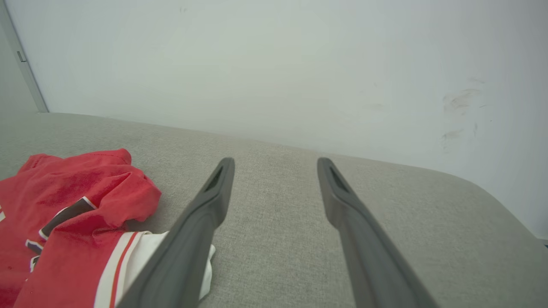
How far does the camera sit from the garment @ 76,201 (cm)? roughly 19.0 cm
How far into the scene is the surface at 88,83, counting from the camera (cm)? roughly 67.6 cm
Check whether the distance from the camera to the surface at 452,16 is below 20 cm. no
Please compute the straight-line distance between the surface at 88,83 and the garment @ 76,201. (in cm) roughly 70.6 cm
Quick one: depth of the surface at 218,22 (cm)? roughly 52.6 cm
